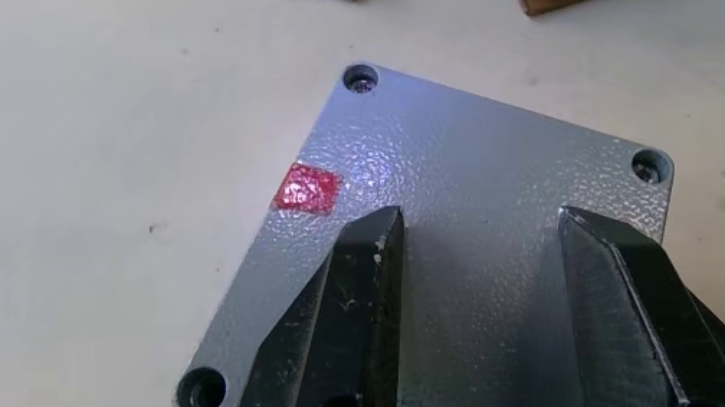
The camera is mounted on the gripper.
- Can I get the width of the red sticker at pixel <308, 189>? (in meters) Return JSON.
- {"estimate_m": 0.011}
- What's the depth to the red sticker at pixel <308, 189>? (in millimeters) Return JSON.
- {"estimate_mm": 108}
